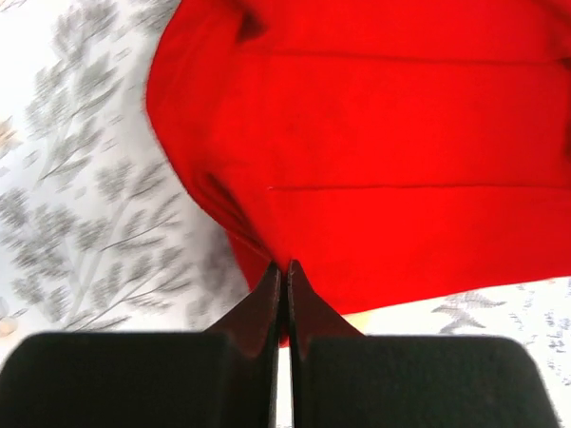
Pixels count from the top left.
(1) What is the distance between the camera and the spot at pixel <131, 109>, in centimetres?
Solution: 20.0 cm
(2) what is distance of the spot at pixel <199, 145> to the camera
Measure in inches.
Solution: 7.6 in
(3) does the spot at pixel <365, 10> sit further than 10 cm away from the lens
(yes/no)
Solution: yes
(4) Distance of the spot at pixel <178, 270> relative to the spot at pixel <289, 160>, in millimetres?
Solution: 93 mm
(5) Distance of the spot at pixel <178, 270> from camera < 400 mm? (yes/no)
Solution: yes
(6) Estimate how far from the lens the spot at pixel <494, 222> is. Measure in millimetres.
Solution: 285 mm
